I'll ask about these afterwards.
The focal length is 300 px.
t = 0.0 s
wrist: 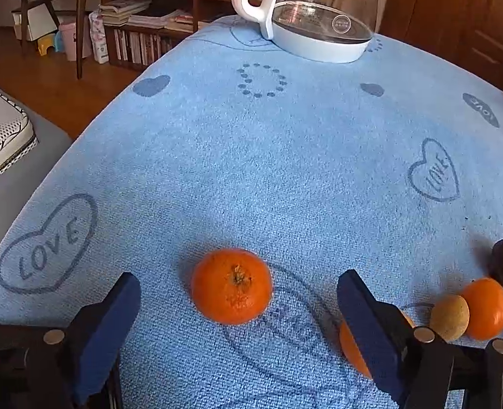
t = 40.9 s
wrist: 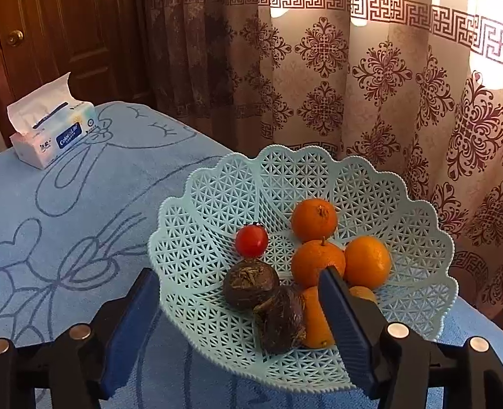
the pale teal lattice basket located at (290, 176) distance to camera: 0.278 m
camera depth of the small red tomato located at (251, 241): 0.230 m
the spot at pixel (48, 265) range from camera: 0.229 m
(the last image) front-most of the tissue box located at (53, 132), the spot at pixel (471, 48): the spot at pixel (471, 48)
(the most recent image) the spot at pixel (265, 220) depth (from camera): 0.269 m
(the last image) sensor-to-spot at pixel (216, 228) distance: 0.245 m
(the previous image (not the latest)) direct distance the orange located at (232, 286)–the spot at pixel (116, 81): 1.921 m
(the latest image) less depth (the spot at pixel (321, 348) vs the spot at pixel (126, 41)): the spot at pixel (321, 348)
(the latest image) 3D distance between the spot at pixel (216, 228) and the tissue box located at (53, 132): 0.298 m
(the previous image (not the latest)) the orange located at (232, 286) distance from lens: 0.128 m
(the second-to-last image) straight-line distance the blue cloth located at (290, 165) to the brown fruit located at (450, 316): 0.149 m
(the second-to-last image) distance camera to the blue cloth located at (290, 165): 0.213 m
